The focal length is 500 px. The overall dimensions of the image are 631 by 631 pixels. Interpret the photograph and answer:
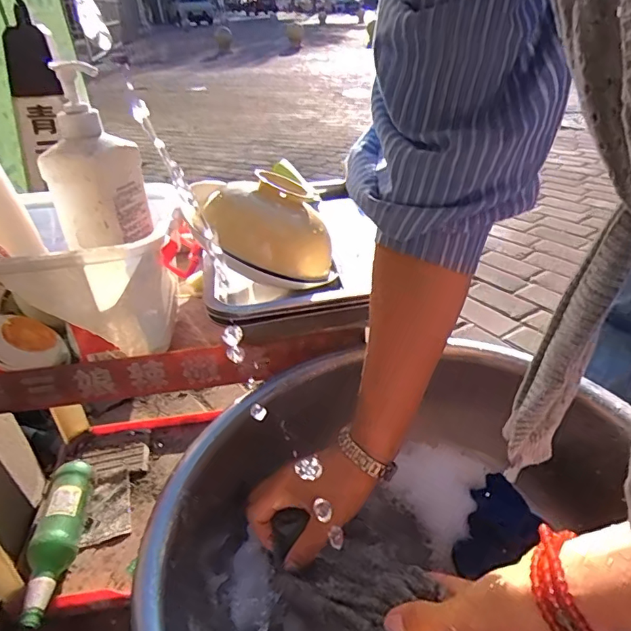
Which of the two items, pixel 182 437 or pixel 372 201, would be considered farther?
pixel 182 437

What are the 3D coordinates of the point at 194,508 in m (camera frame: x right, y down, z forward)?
(-0.098, 0.157, 0.403)

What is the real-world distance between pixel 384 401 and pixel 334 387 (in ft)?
0.317

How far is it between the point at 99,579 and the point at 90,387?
0.420m

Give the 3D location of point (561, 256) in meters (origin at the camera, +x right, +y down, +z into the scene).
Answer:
(0.733, -0.177, 1.481)

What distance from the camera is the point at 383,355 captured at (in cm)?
39.7

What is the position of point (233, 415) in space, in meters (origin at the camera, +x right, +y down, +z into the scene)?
(-0.077, 0.094, 0.464)

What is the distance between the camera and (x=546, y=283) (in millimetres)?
1460

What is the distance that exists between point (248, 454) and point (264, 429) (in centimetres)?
2.6

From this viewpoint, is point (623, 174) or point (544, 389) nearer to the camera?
point (623, 174)

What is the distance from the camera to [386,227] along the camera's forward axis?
328mm

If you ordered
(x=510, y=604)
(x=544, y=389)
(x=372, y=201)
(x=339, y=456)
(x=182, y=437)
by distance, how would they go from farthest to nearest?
(x=182, y=437)
(x=339, y=456)
(x=372, y=201)
(x=510, y=604)
(x=544, y=389)

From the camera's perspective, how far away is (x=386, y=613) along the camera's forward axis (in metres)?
0.321

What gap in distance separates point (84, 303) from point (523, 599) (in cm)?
42.7

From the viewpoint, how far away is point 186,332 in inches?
23.52

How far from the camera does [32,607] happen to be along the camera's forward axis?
2.266 ft

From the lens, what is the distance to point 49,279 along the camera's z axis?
0.451 metres

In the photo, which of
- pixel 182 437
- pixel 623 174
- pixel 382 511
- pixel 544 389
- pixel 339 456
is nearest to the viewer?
pixel 623 174

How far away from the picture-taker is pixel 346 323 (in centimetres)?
51.4

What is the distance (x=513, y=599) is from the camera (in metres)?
0.262

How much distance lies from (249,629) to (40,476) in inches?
28.30

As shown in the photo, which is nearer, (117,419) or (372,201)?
(372,201)
